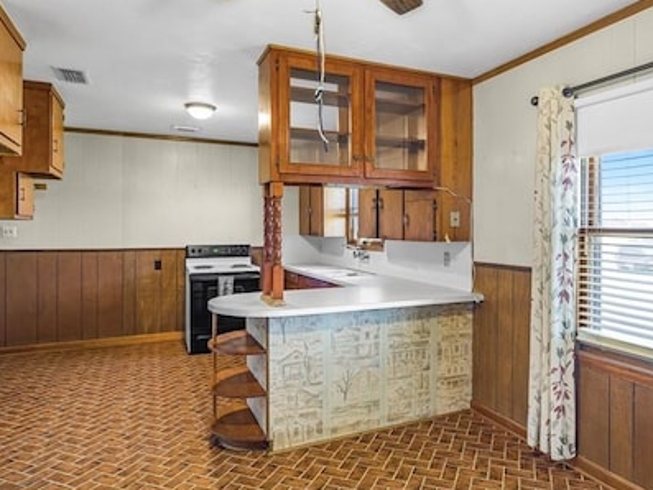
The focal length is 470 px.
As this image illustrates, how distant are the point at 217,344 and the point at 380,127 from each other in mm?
1892

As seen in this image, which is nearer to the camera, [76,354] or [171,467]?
[171,467]

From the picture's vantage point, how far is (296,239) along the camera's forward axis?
6.79 m

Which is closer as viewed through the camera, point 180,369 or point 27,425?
point 27,425

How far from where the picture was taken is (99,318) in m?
5.78

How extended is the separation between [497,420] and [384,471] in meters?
1.07

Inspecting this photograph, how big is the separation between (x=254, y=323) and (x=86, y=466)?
1282 mm

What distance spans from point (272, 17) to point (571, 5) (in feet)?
5.26

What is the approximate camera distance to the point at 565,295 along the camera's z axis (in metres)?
2.71

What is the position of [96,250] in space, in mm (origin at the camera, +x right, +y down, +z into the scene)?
(-2738, 61, 5784)

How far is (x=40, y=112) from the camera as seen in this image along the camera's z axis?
3.95 metres

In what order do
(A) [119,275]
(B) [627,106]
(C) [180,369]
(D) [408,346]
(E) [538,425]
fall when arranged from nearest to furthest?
(B) [627,106]
(E) [538,425]
(D) [408,346]
(C) [180,369]
(A) [119,275]

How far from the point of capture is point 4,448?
321 cm

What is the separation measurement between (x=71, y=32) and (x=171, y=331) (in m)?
4.06

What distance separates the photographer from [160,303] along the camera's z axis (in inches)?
238

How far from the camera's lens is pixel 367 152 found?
3.25 m

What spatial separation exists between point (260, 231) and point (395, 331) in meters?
3.62

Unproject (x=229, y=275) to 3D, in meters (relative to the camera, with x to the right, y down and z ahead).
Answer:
(-1.12, 0.35, 5.58)

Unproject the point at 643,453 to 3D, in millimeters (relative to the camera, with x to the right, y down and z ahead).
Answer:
(1654, 1080, 2377)

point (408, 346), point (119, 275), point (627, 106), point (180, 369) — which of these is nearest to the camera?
point (627, 106)

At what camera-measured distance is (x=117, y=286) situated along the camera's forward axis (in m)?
5.86

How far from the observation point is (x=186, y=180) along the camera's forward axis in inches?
243
